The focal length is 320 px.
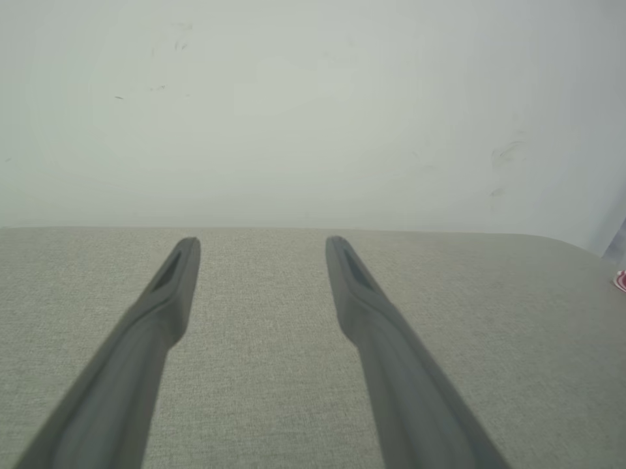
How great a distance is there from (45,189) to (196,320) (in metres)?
0.512

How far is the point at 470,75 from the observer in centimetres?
67.1

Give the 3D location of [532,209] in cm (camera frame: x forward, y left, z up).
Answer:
(90.4, -58.0, 6.8)

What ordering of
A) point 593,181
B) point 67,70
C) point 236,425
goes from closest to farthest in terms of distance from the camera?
point 236,425 → point 67,70 → point 593,181

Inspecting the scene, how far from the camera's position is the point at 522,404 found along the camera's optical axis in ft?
0.895

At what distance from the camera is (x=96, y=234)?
1.333 ft

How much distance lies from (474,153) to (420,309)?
21.70 inches

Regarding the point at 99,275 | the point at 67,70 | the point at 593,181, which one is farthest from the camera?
the point at 593,181

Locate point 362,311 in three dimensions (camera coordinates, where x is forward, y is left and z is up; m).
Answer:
(0.078, -0.012, -0.018)

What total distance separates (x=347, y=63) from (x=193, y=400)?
595 millimetres

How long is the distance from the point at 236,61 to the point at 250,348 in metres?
0.492

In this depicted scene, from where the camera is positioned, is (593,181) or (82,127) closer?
(82,127)

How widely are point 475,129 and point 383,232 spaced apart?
38.4 cm

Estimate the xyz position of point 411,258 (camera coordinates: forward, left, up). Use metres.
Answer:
(0.459, -0.134, -0.033)

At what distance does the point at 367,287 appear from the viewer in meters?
0.084

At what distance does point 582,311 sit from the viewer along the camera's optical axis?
41.0 centimetres

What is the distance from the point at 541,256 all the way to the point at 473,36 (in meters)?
0.435

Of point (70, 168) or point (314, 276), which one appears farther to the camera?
point (70, 168)

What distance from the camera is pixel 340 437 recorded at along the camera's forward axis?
8.75 inches

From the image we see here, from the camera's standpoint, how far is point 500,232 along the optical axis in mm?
910

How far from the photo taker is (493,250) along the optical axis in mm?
535

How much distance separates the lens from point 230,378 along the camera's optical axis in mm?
242

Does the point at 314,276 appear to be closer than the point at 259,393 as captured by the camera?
No
